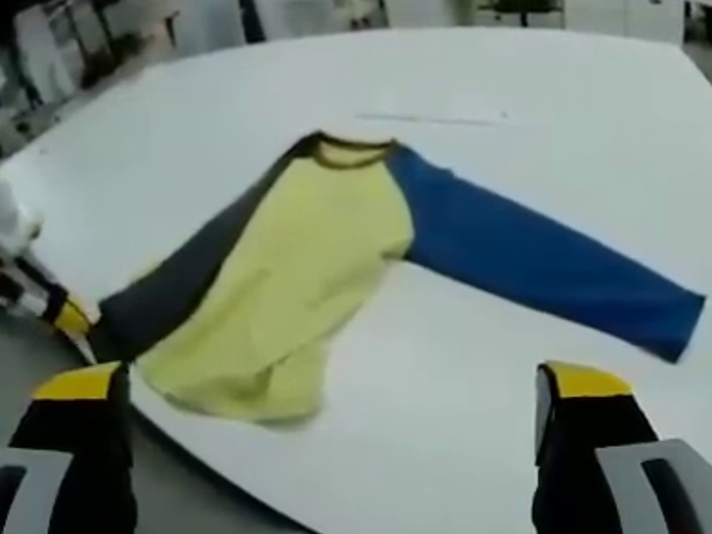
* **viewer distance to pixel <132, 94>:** 128.2 cm
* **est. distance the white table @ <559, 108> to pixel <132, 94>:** 152.2 cm
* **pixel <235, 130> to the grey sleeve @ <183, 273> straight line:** 41.5 cm
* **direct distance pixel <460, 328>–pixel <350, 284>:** 11.5 cm
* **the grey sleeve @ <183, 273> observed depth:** 43.5 cm
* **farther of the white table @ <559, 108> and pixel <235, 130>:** pixel <235, 130>
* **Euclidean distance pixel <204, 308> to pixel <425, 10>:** 239.1 cm
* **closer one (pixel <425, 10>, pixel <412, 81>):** pixel <412, 81>
